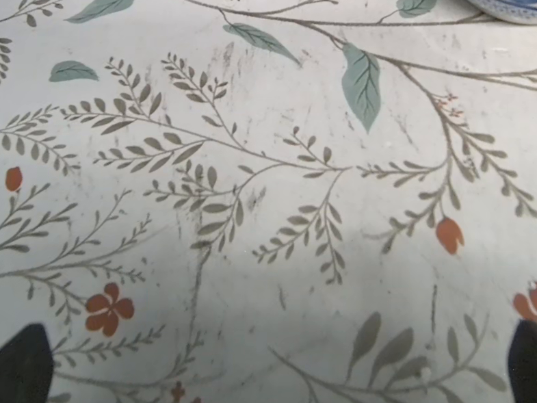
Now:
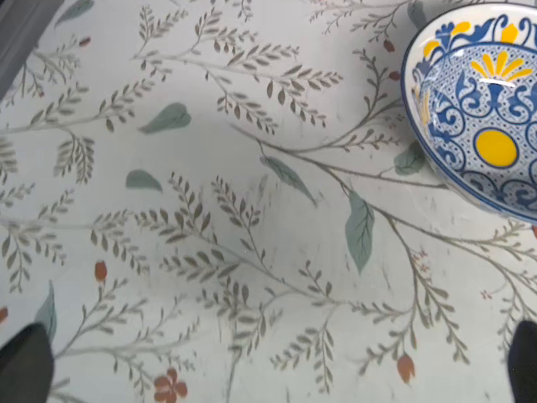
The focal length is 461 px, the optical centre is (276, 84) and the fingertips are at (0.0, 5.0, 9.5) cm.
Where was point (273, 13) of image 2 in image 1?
out of view
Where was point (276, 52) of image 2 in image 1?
out of view
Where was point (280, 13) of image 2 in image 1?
out of view
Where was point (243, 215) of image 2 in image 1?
[204, 90]
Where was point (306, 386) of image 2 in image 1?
[308, 279]
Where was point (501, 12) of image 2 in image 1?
out of view
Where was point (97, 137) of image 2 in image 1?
[15, 35]
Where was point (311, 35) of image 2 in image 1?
out of view
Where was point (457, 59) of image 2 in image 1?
out of view
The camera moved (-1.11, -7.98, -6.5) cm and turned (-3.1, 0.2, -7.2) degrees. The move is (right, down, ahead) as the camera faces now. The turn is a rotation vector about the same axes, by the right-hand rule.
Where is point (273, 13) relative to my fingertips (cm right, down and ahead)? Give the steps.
Same point in image 1: out of view, so can't triangulate
Estimated depth: about 33.4 cm
Right of the camera: about -0.2 cm
Down from the camera: about -4.8 cm
Offset = (right, down, depth) - fingertips = (-0.2, -4.8, 33.4) - (0.0, 5.0, 9.5) = (-0.2, -9.8, 23.9) cm
Between the fingers? no
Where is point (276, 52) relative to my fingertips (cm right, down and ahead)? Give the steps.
Same point in image 1: out of view, so can't triangulate
Estimated depth: about 31.6 cm
Right of the camera = (x - centre x) * depth / focal length = (276 - 276) * 31.6 / 461 = 0.0 cm
Down from the camera = (y - centre y) * depth / focal length = (52 - 84) * 31.6 / 461 = -2.2 cm
Offset = (right, down, depth) - fingertips = (0.0, -2.2, 31.6) - (0.0, 5.0, 9.5) = (0.0, -7.2, 22.1) cm
Between the fingers? no
